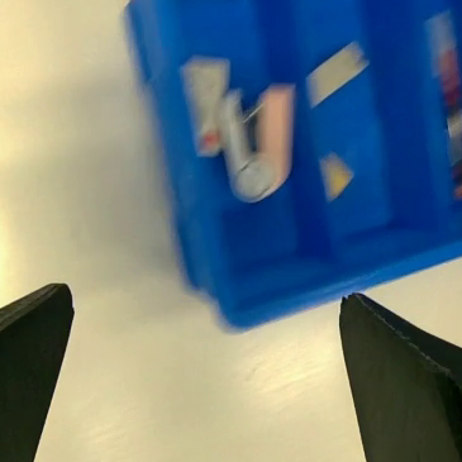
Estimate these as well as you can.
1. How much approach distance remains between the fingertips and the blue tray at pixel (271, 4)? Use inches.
Measured along the approach axis, the fingertips are short of the blue tray at pixel (271, 4) by 9.3 in.
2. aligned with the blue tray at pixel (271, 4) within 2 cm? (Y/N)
N
